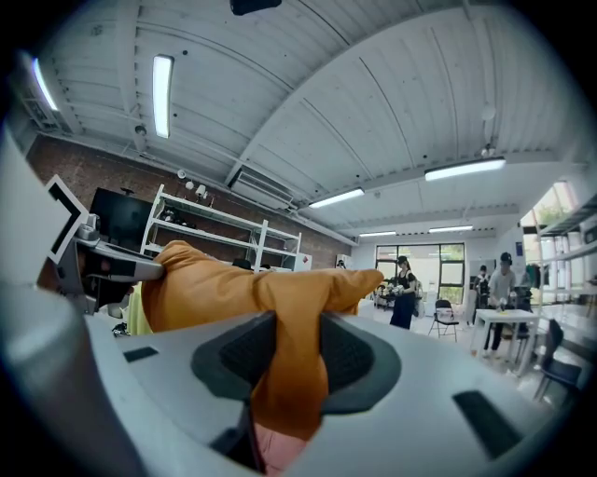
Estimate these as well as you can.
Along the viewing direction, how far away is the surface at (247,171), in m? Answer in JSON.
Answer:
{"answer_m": 2.31}
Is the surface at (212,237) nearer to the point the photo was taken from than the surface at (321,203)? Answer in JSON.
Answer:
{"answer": true}
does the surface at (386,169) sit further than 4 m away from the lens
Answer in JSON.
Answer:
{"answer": false}
